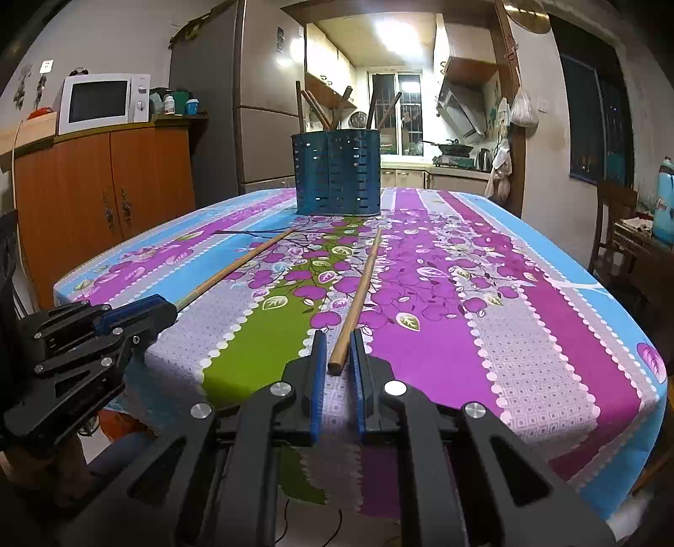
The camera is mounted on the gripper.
range the surface at (260, 160) to the surface at (191, 269): 984 mm
the surface at (260, 160)-the surface at (191, 269) closer to camera: the surface at (191, 269)
closest to lens, the surface at (342, 187) or the surface at (420, 303): the surface at (420, 303)
the surface at (326, 297) range from camera: 181 mm
the surface at (260, 235) distance from lens: 331 mm
